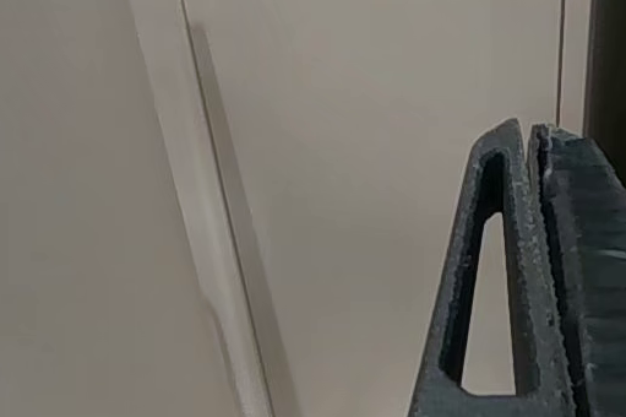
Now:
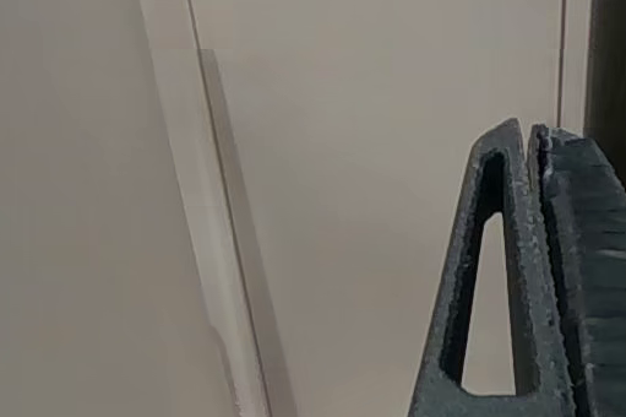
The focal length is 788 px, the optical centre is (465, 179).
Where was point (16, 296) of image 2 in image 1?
[2, 280]
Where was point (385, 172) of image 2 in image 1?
[380, 148]
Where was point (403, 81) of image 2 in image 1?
[398, 56]
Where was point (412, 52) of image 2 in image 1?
[407, 25]
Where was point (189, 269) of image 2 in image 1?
[181, 247]
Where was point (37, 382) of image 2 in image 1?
[26, 365]
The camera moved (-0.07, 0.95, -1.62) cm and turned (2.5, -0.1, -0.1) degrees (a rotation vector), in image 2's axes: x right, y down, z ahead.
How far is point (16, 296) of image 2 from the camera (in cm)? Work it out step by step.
Match in image 1: (2, 280)
Lens distortion: small
With the camera's turn undone = (2, 280) rotated by (-2.5, 0.1, 0.1) degrees = (1, 314)
Parallax in y = 314 − 296 = 18 px
Pixels from centre = 314 − 179 = 135 px
Depth = (focal length × move down − pixels from centre × move ahead) ÷ parallax = (788 × 0.95 − 135 × (-1.62)) ÷ 18 = (748.6 − (-218.7)) ÷ 18 = 967.3 ÷ 18 = 53.7 cm
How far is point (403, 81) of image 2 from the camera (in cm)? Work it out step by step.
Match in image 1: (398, 56)
Lens distortion: small
With the camera's turn undone = (398, 56) rotated by (-2.5, 0.1, 0.1) degrees = (400, 91)
Parallax in y = 91 − 81 = 10 px
Pixels from centre = 91 − 179 = -88 px
Depth = (focal length × move down − pixels from centre × move ahead) ÷ parallax = (788 × 0.95 − (-88) × (-1.62)) ÷ 10 = (748.6 − 142.56) ÷ 10 = 606.04 ÷ 10 = 60.6 cm
